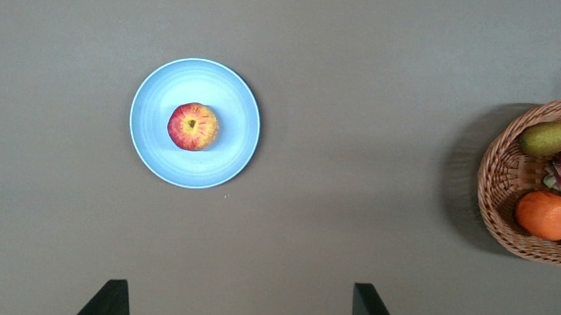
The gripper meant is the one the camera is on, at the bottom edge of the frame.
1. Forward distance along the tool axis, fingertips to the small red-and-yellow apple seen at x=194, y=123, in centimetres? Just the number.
38.6
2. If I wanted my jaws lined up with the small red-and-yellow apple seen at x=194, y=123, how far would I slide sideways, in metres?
0.092 to the left
